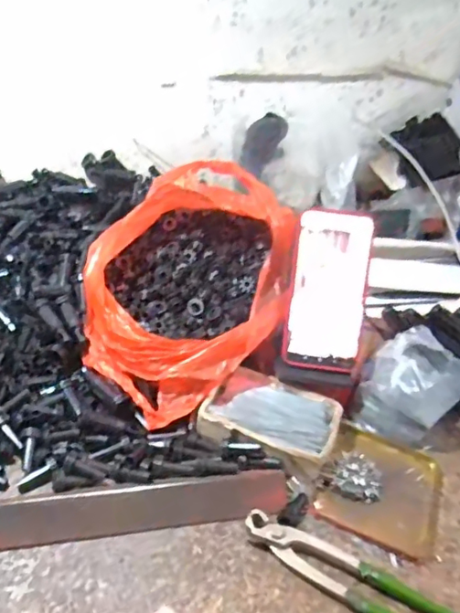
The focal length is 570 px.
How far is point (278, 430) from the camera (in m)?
0.554
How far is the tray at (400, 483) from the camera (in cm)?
53.4
